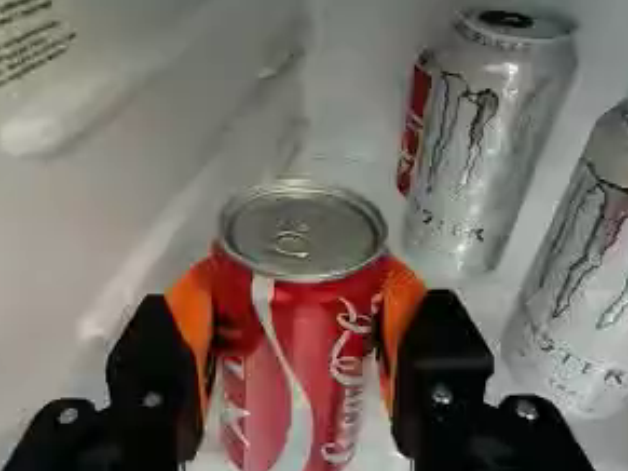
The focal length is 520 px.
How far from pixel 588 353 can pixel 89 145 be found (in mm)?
208

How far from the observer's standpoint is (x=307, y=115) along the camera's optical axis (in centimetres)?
41.1

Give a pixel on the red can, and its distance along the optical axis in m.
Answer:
(298, 383), 0.163 m

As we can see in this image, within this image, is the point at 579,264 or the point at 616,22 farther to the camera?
the point at 616,22

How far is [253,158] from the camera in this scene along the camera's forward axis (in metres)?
0.325

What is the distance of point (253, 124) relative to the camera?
12.24 inches

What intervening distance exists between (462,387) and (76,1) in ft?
0.500

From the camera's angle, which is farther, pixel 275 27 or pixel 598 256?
pixel 275 27

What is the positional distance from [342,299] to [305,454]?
0.064 m

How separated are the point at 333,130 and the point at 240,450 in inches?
11.14

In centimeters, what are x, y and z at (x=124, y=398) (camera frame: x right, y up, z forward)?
(-4.5, -3.9, 12.5)

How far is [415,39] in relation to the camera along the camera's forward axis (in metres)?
0.356

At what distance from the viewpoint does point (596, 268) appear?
0.194 m

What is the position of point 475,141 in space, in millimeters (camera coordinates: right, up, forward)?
(83, 49, 263)

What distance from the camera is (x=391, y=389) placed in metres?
0.154

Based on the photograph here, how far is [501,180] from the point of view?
0.276 metres

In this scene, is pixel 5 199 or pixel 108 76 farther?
pixel 108 76

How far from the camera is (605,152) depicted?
179 millimetres
